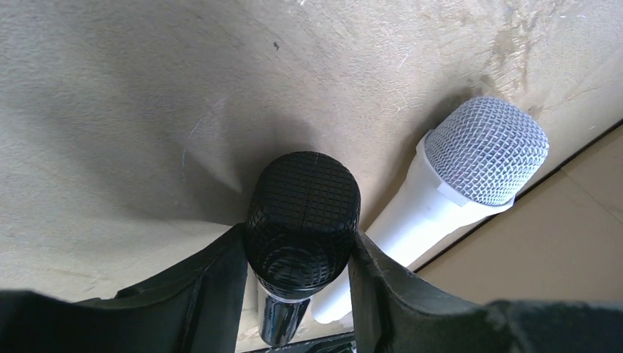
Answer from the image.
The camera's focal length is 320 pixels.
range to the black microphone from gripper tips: 5 cm
